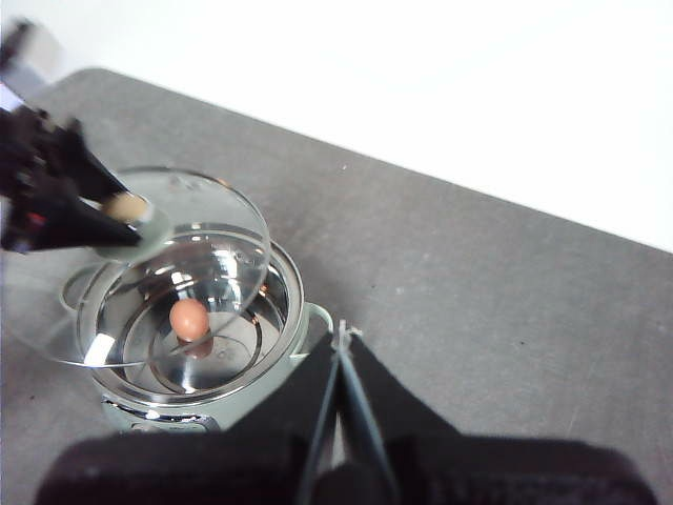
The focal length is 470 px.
[request] For this image, determine the depth of the point at <54, 317>. (Unit: centimeters) Answer in a sentence.
[reply] That's 63.7 centimetres.
[request] Which of the point at <95, 346> and the point at <636, 202> is at the greater distance from the camera? Tell me briefly.
[reply] The point at <636, 202>.
[request] Which is closest to the camera between the point at <423, 57> and the point at <615, 51>? Answer in a sentence.
[reply] The point at <615, 51> is closer to the camera.
[request] Estimate the true distance between the point at <405, 91> and the point at <636, 202>. (Unit: centimeters) Answer in a sentence.
[reply] I'd say 41.1 centimetres.
[request] Give me the range from the camera to the point at <405, 91>. (Unit: centimeters) Tell me briefly.
[reply] 79.1 centimetres.
[request] What depth does the camera see the point at <373, 119> at, in centimeters? Tell me briefly.
[reply] 85.1 centimetres from the camera.
